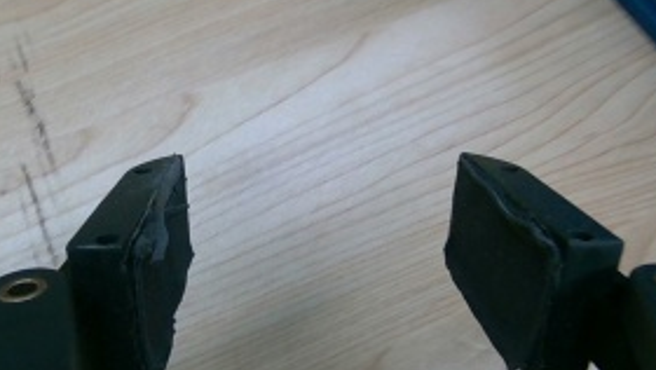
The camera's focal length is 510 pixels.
From the camera's viewpoint, is the surface at column 160, row 258 closer in than the surface at column 340, row 242? (Y/N)
Y.
How far does the surface at column 521, row 155 lie from the point of view of this shot? Give it in metres. Just the number.
0.174
Let me know the depth of the surface at column 479, row 345. Give it in metres. Just the number.
0.145
The surface at column 312, row 228 — depth? Give it in metres. Just the number.
0.153
what depth is the surface at column 359, row 340 at
Give it in metres. Just the number.
0.141
